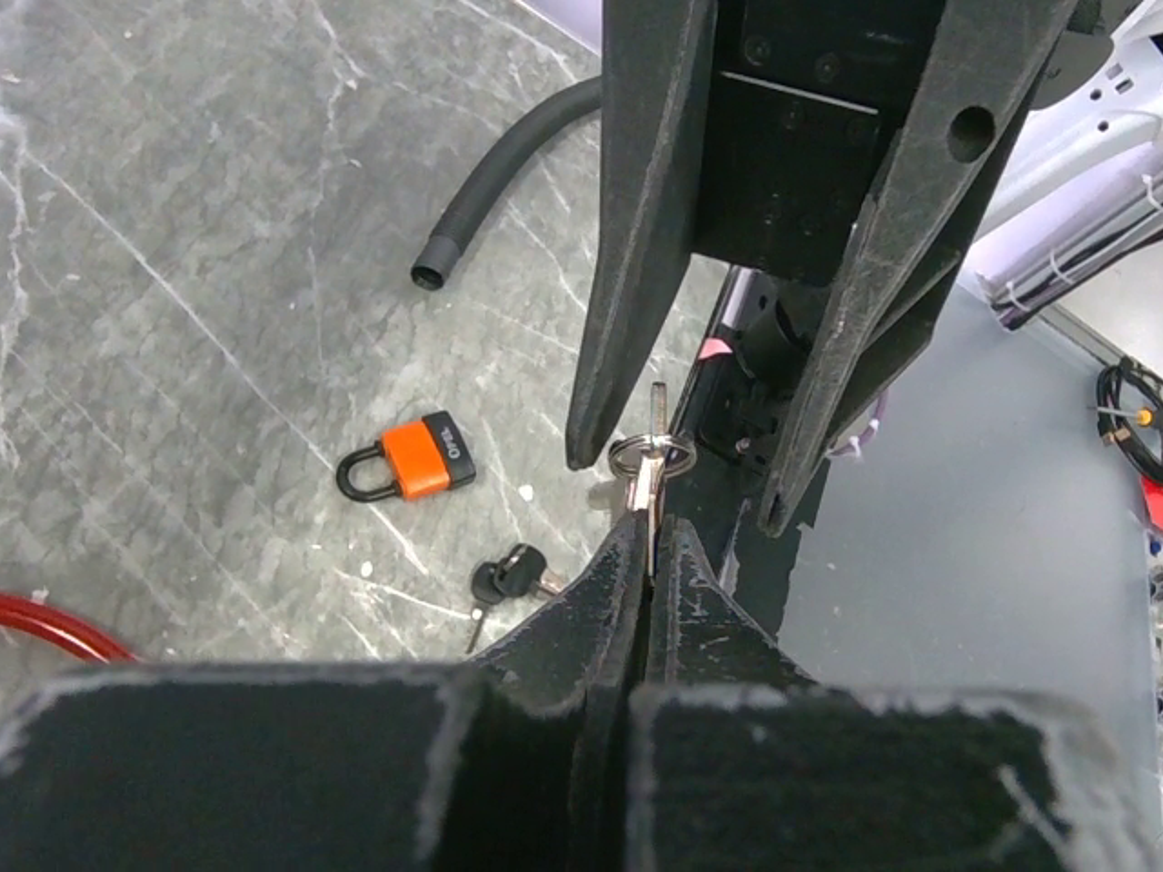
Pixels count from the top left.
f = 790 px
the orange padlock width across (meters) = 0.042
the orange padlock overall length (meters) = 0.071
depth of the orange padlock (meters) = 0.455
